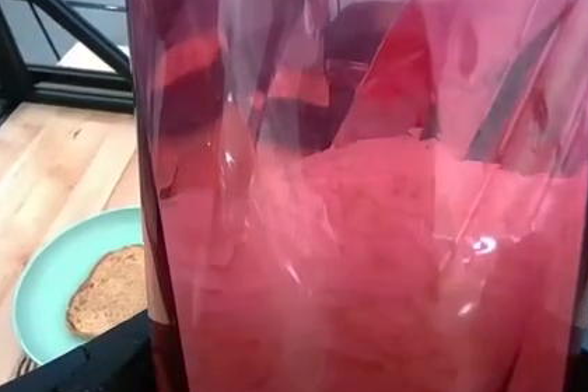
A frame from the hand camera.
Prompt: teleop check: sideways distance from claw to the toast slice? (Unit: m) Digits only. Use signs: + is right.
Response: -0.202

